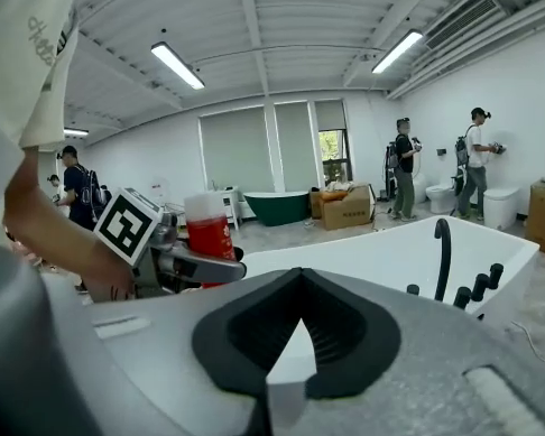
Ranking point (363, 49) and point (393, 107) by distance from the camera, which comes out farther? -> point (393, 107)
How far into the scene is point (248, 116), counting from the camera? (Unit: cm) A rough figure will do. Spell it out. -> three hundred twenty centimetres
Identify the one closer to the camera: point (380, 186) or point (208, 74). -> point (208, 74)
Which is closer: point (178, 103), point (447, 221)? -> point (447, 221)
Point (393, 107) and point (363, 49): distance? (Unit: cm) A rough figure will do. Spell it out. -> one hundred eighty-three centimetres
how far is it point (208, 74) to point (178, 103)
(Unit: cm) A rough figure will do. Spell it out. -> one hundred seven centimetres
